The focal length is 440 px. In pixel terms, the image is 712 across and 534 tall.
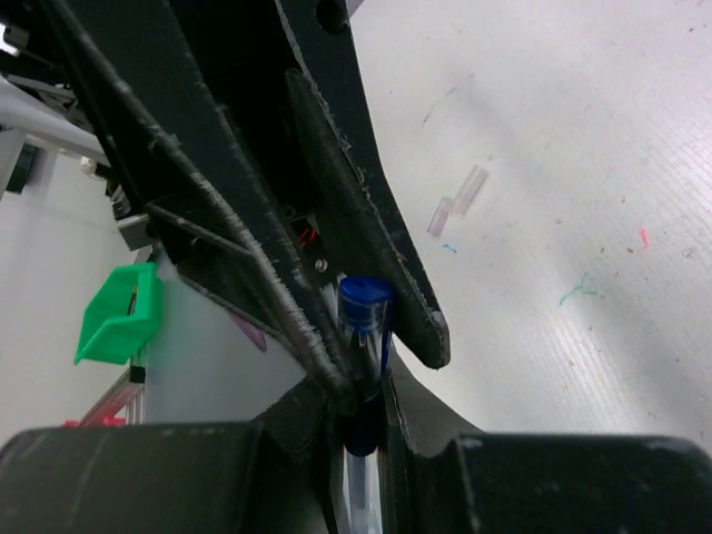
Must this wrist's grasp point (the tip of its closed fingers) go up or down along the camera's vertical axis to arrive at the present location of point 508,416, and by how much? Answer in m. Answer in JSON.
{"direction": "down", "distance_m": 0.076}

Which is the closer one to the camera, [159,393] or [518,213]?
[518,213]

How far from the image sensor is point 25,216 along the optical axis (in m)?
2.04

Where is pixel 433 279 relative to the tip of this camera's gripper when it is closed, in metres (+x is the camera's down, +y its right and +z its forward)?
(-0.013, 0.058, 0.214)

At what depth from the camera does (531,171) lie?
32.3 centimetres

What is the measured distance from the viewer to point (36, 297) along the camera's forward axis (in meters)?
1.94

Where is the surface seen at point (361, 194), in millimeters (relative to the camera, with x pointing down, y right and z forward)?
(-17, -1, 93)

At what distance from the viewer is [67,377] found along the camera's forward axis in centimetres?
188.9

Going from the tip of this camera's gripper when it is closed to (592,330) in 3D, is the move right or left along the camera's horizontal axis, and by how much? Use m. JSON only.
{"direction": "right", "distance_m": 0.140}

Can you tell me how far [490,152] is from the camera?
355mm

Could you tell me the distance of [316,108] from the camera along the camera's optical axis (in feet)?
0.32

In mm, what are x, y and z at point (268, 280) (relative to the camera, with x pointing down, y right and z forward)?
(1, -18, 83)

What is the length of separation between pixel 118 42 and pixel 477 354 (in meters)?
0.28

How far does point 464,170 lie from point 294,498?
13.93 inches

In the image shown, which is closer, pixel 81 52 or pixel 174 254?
pixel 81 52

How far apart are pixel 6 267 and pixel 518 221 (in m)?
2.34

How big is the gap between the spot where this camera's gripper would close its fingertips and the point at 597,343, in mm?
180

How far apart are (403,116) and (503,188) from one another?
16.1 cm

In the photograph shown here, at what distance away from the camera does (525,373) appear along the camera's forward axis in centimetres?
28.6

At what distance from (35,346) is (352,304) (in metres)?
2.30

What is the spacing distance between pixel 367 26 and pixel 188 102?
538 millimetres

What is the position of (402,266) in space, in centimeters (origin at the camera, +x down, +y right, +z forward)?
(-0.2, 0.8, 9.0)

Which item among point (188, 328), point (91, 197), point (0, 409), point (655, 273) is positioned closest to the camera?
point (655, 273)

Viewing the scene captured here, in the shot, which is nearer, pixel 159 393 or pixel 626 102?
pixel 626 102

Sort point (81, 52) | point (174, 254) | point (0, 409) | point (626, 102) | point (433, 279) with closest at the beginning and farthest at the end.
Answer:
point (81, 52)
point (174, 254)
point (626, 102)
point (433, 279)
point (0, 409)

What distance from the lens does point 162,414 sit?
0.67 metres

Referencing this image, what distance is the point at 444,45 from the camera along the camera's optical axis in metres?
0.43
